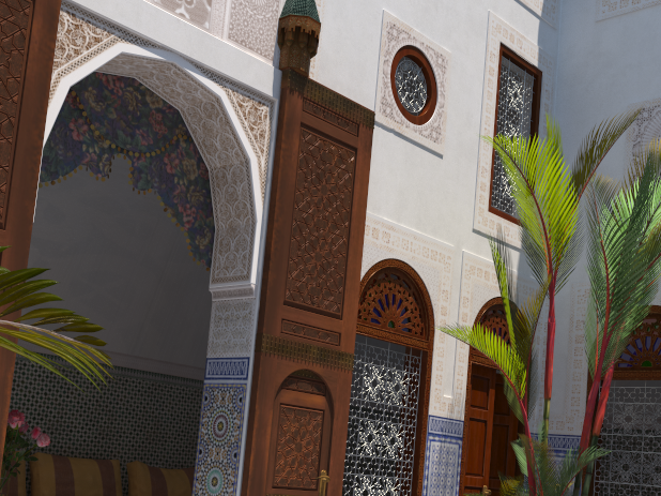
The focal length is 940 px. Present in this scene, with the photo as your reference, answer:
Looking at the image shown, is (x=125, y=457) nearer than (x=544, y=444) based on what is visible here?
No

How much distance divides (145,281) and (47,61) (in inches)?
128

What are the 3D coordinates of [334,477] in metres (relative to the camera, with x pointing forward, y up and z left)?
(4.02, -1.00, -0.02)

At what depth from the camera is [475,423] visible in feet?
16.5

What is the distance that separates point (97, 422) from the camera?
19.3ft

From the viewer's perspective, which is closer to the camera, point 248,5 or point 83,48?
point 83,48

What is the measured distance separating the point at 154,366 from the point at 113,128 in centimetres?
285

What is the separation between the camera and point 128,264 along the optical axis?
6203mm

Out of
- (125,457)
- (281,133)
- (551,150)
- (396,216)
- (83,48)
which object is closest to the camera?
(83,48)

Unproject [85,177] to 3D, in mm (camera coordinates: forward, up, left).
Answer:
(6019, 450, 1575)

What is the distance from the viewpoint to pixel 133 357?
615 centimetres

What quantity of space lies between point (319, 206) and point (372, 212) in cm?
45

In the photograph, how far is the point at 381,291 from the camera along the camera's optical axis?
4.53 m

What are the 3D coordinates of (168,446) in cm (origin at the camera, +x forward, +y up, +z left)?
(629, -136, 111)

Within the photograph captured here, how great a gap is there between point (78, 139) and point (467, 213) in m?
2.24

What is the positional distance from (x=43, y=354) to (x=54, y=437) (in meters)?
0.52

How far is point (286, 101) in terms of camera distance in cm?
401

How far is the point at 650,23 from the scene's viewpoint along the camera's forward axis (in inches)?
220

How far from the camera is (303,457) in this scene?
3914 mm

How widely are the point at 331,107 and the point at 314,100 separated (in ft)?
0.33

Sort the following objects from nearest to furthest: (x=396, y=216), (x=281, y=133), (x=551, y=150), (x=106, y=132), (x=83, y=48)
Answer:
1. (x=83, y=48)
2. (x=106, y=132)
3. (x=281, y=133)
4. (x=551, y=150)
5. (x=396, y=216)

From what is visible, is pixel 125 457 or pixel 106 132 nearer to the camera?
pixel 106 132

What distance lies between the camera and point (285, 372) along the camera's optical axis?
3857 mm
